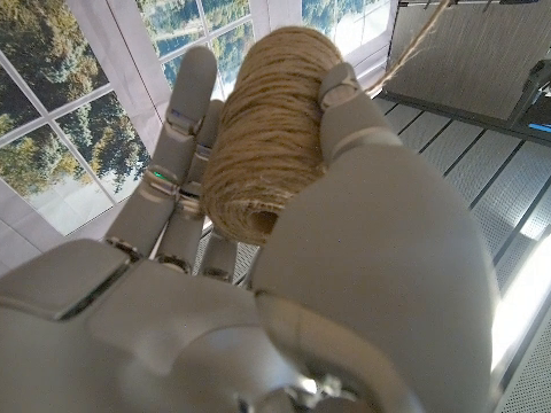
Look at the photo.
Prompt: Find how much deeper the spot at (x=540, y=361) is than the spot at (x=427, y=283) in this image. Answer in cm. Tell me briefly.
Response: Depth-wise, the spot at (x=540, y=361) exceeds the spot at (x=427, y=283) by 100.7 cm.

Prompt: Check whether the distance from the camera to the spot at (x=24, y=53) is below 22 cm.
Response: No.

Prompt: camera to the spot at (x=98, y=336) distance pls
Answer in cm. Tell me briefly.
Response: In this image, the depth of the spot at (x=98, y=336) is roughly 5.0 cm.

